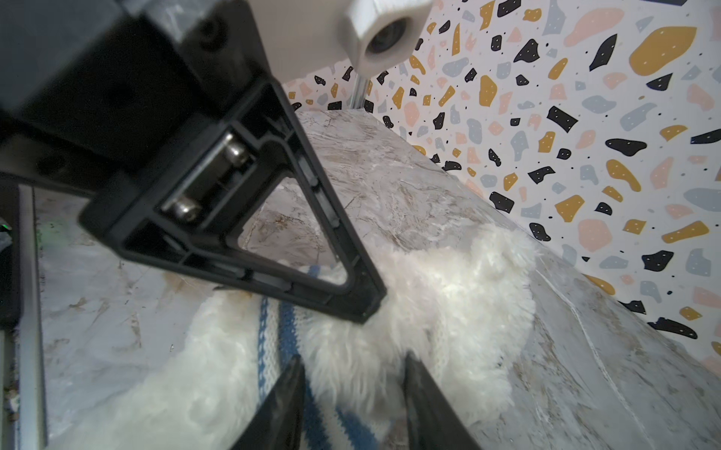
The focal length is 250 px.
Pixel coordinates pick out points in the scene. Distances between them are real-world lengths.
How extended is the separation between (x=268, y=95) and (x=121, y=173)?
0.155ft

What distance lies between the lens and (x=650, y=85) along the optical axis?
1.345 feet

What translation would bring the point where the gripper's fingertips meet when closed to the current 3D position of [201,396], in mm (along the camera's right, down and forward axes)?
(-59, 14, 5)

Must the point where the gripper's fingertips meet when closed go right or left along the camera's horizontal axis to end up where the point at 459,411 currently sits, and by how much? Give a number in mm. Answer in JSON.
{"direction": "right", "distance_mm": 48}

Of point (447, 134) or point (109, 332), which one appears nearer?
point (109, 332)

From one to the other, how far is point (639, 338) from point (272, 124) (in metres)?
0.628

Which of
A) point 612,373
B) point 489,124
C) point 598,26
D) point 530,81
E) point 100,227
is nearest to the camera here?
point 100,227

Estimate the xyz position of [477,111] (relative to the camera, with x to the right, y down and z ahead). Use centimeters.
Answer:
(29.1, -24.7, 60.3)

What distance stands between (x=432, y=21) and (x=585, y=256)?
1.996 feet

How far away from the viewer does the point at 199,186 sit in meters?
0.076

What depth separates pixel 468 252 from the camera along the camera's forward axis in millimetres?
167

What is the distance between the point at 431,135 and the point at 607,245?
441 mm

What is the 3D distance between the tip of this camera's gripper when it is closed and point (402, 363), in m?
0.022

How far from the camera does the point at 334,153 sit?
1.850 feet

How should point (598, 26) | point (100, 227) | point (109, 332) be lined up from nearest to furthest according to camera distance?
point (100, 227) < point (109, 332) < point (598, 26)

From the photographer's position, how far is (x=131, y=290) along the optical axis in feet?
0.859

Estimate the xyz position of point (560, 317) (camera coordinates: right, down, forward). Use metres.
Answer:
(0.324, 0.141, 0.400)

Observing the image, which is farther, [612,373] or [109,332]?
[612,373]

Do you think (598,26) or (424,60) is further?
(424,60)

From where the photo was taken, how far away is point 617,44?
42.5 cm

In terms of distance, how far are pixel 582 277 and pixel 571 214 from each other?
12.0 centimetres

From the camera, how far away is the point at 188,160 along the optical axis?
0.238 feet

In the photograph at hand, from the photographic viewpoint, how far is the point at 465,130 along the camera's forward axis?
2.081 feet

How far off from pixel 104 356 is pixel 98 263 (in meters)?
0.103

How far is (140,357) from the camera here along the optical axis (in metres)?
0.226

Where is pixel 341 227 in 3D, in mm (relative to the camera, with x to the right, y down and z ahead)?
(-5, 2, 91)

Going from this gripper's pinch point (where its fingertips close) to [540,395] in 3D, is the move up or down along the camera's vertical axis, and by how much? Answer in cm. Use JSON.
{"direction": "down", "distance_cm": 14.2}
